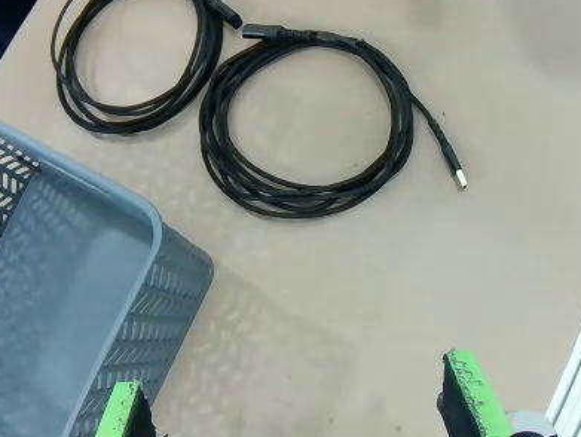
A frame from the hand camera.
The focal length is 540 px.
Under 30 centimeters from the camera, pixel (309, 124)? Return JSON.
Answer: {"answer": false}
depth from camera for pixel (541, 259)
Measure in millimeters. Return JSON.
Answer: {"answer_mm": 384}
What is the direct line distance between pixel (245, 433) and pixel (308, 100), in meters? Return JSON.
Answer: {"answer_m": 0.262}
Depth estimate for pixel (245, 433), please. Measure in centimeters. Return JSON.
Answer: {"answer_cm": 37.1}
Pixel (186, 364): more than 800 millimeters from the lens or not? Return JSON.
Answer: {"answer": false}
